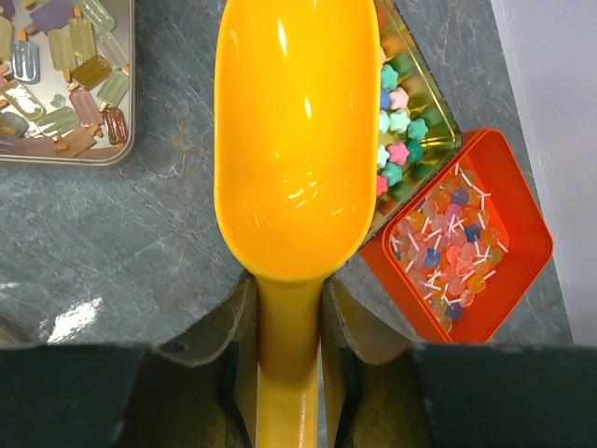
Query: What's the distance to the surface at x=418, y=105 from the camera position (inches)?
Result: The surface at x=418, y=105 sits about 14.8 in away.
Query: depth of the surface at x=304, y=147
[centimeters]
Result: 14.2 cm from the camera.
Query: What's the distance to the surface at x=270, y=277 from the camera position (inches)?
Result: 5.0 in.
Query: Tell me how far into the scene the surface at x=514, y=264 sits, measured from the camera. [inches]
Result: Approximately 17.5 in.
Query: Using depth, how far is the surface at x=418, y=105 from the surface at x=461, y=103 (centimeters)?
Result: About 8.5 cm.
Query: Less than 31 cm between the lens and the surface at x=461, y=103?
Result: nope
